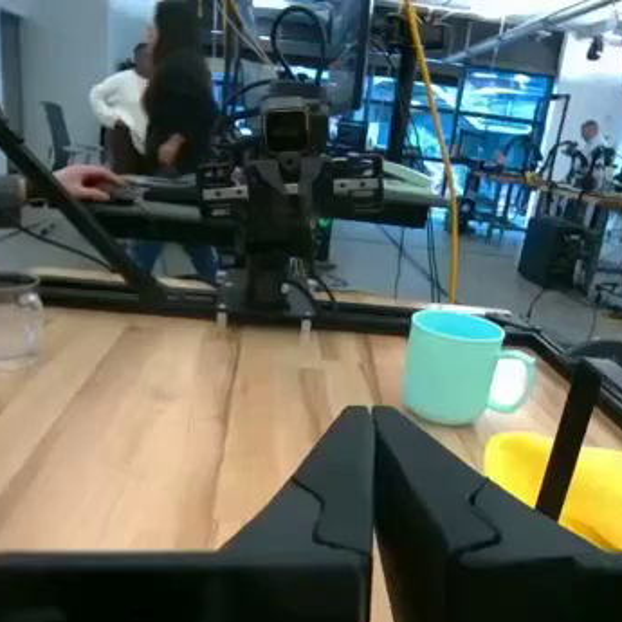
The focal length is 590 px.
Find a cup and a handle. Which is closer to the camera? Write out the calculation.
Cup: pixel (457, 350), depth ≈ 52.6 cm
Handle: pixel (496, 406), depth ≈ 59.7 cm
Comparison: 52.6 < 59.7
Closer: cup
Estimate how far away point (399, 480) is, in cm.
8.1
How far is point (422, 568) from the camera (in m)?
0.073
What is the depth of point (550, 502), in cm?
23.2
